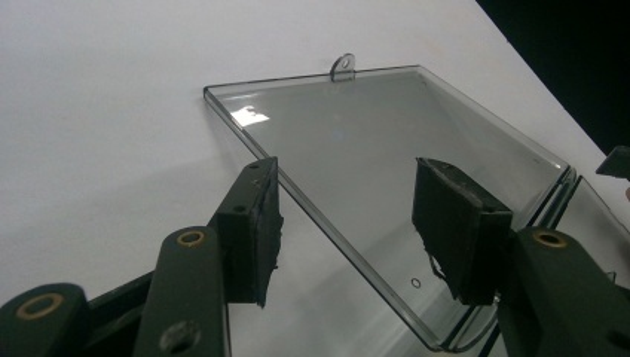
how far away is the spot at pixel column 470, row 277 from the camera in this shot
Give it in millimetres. 70 millimetres
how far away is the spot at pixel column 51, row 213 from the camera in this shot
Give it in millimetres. 87 millimetres
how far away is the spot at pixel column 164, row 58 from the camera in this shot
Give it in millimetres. 133 millimetres
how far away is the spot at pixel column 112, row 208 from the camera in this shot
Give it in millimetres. 95 millimetres
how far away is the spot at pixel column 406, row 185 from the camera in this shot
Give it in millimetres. 172 millimetres
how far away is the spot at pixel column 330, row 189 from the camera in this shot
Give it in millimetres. 144 millimetres
